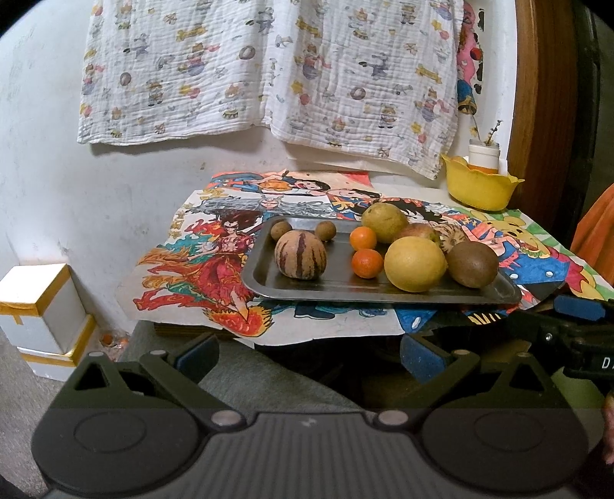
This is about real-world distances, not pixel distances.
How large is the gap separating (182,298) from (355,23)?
0.662m

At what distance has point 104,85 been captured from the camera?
0.458 metres

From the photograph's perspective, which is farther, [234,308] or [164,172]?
[164,172]

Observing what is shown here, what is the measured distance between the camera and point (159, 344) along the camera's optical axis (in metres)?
0.212

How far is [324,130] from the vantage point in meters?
0.585

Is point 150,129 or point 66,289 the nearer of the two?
point 150,129

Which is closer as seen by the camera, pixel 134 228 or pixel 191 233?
pixel 191 233

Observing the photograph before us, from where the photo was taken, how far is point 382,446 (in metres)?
0.047

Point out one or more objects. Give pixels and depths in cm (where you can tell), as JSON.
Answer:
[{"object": "printed cloth", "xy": [269, 77], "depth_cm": 52.3}, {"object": "yellow bowl", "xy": [480, 184], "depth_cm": 53.6}, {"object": "brown kiwi", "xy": [472, 264], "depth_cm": 27.2}, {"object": "lemon", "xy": [415, 264], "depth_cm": 25.1}, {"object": "striped melon", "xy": [300, 254], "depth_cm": 26.5}, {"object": "metal tray", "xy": [345, 290]}]

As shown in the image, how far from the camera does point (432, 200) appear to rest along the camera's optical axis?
62.2 centimetres

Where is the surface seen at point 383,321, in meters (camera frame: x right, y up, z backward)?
(0.063, -0.047, -0.235)

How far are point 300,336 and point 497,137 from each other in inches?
32.10

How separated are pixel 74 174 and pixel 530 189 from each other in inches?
50.17

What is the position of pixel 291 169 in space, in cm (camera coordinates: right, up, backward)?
(-4.3, 23.5, -66.2)

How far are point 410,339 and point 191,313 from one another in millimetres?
165

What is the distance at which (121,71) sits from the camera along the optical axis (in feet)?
1.478

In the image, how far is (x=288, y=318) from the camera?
0.231 m

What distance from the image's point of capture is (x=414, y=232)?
11.78 inches
